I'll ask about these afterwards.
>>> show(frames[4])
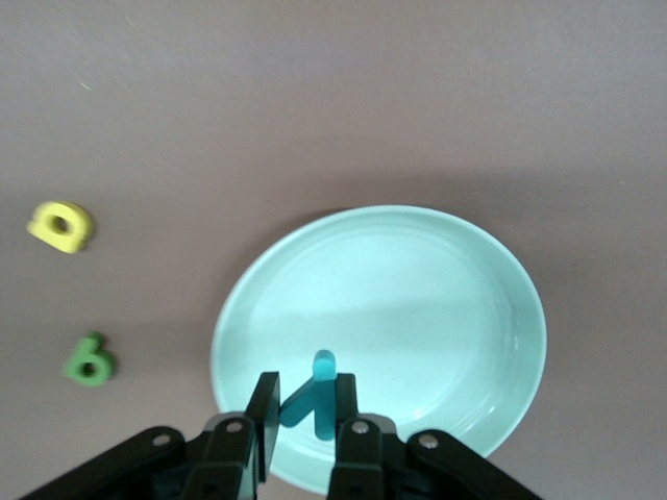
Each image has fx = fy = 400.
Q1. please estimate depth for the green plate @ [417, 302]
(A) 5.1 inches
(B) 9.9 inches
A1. (B)

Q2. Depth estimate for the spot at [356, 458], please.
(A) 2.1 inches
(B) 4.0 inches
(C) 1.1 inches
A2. (B)

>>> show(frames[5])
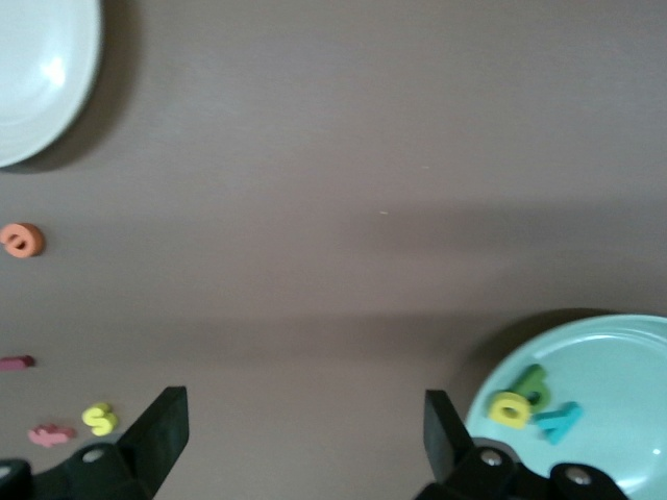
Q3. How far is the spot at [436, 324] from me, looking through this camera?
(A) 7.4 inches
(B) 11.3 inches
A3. (B)

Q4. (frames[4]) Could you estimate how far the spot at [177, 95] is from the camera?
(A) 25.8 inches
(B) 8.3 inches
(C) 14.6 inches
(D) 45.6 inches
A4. (B)

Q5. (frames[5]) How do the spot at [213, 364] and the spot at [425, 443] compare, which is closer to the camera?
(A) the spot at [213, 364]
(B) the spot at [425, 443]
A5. (B)

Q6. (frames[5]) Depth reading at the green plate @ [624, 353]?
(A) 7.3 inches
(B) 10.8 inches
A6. (B)

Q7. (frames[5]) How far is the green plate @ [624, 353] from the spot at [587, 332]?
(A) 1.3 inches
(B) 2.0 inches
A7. (A)

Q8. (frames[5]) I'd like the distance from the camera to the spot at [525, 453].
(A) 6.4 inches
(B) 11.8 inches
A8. (B)

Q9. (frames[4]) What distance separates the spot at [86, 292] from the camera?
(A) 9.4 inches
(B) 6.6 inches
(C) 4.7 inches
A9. (A)

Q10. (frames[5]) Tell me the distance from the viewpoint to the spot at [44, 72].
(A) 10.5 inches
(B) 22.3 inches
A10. (A)

